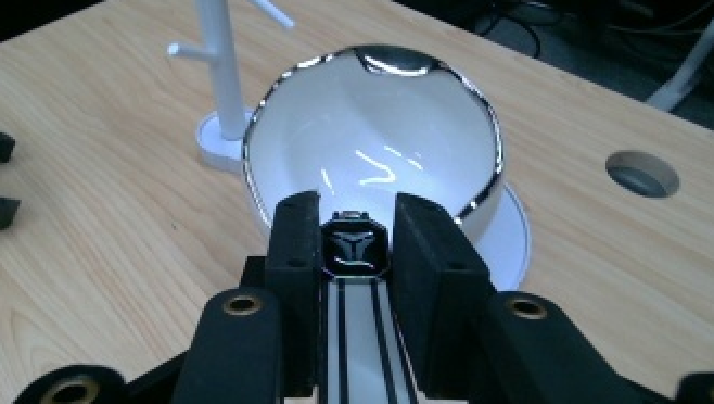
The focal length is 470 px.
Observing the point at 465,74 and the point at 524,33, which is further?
the point at 524,33

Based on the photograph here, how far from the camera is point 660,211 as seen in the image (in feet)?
1.113

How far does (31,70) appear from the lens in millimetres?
433

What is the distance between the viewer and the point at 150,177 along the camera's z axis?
34.5 centimetres

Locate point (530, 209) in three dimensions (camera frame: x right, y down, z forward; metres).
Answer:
(0.119, 0.006, 0.336)

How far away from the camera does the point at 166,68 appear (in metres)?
0.439

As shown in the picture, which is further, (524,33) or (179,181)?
(524,33)

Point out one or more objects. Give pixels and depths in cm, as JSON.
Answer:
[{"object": "white bowl", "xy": [370, 142], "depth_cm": 30.2}]

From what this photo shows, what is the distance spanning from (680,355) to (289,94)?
0.258 metres

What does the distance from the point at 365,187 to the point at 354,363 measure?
0.747 feet

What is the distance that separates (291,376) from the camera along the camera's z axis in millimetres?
79

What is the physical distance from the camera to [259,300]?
0.071m

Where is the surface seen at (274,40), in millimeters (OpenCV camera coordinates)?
(-84, -163, 475)

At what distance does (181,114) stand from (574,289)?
32.5cm

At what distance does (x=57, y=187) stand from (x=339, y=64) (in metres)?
0.236

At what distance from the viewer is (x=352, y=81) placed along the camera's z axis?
0.888ft

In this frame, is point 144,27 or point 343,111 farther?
point 144,27

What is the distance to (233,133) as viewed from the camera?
350 millimetres
